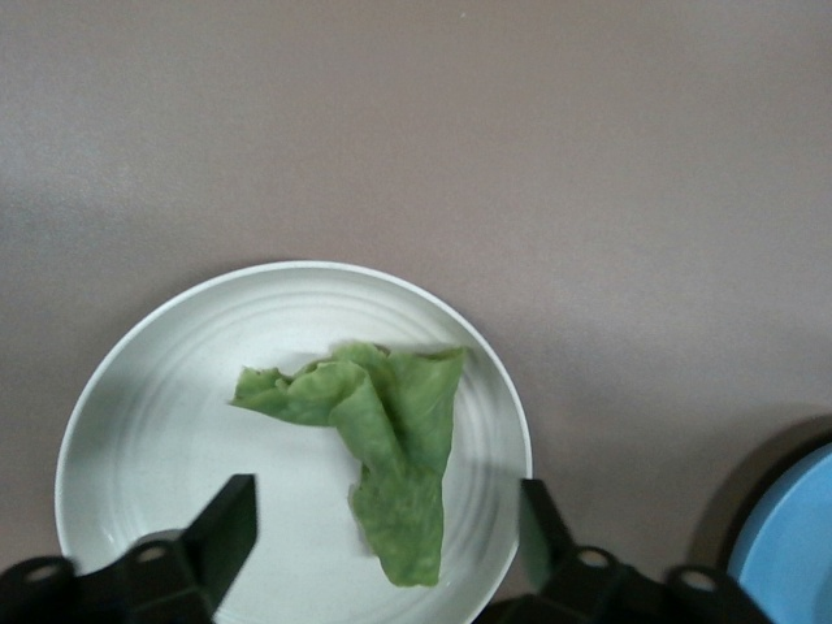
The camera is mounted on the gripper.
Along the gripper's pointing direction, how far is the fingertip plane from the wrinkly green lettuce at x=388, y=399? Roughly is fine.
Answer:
~2 in
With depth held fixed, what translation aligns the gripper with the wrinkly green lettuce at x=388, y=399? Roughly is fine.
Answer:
left: 0 in, up: 1 in
